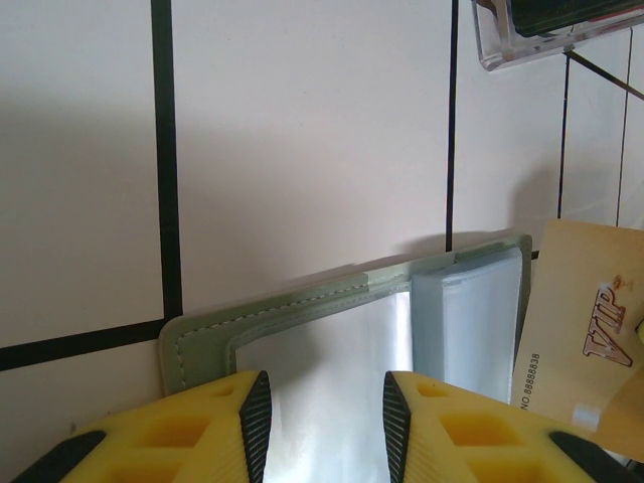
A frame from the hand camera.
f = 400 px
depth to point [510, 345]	6 in.
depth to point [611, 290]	6 in.
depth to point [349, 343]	5 in.
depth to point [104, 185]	3 in.
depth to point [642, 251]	6 in.
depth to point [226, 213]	4 in.
